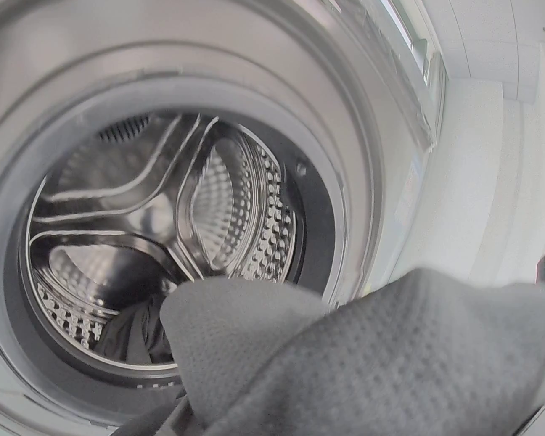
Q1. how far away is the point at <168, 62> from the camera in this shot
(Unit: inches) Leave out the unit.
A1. 3.8

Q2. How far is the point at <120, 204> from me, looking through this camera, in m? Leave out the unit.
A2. 0.319

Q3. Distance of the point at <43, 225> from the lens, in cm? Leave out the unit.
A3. 24.5

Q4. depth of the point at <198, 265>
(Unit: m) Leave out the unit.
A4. 0.459

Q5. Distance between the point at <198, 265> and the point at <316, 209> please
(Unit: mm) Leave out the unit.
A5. 335

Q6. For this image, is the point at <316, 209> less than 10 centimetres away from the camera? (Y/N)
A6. N

